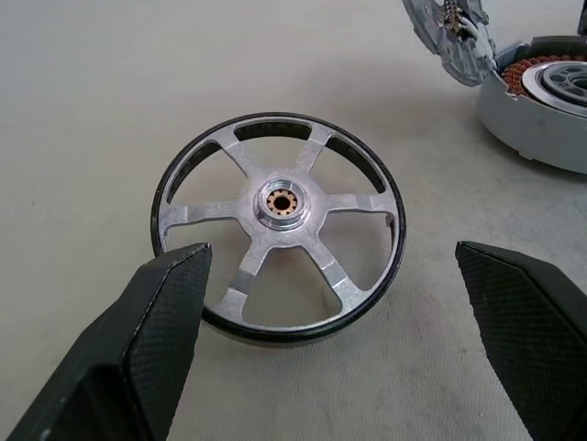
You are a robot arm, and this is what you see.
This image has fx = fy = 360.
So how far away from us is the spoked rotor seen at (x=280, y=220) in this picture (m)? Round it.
0.09
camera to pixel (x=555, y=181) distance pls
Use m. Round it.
0.13
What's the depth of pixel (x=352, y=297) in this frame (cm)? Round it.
9
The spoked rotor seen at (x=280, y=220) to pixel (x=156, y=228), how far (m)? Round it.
0.03
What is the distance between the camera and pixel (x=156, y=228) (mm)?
88
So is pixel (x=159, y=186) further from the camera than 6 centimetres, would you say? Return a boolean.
True
